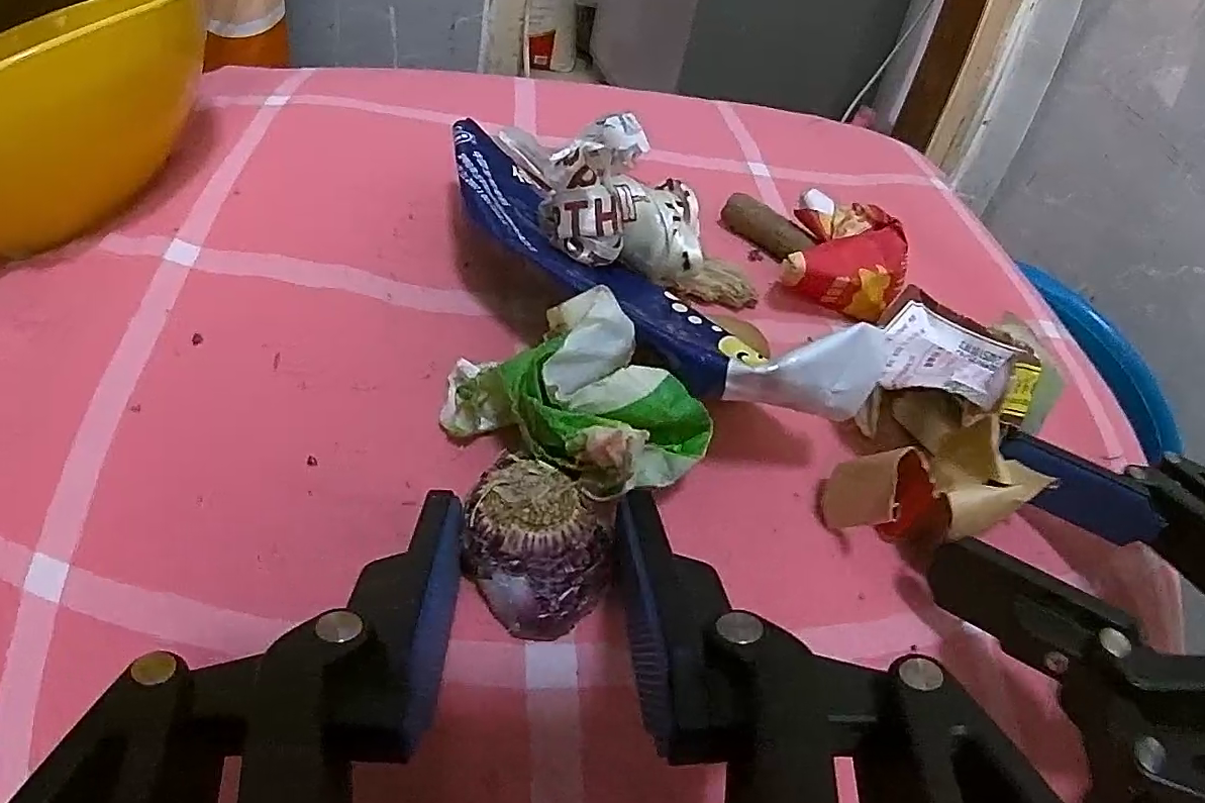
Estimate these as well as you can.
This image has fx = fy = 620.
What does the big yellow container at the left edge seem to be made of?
It seems to be made of smooth, shiny plastic.
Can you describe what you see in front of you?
I see a table with a pink checked covering, scattered with crumpled wrappers, paper scraps, a long dark blue piece with printing and a purplish vegetable-like scrap between my gripper's jaws, with a yellow bowl on the left and another gripper on the right.
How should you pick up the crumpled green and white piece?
Pinch it gently by a raised fold, since it looks light and flimsy and could tear.
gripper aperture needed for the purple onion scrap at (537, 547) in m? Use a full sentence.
Side to side, the width of the purple onion scrap at (537, 547) is about 0.031 meters.
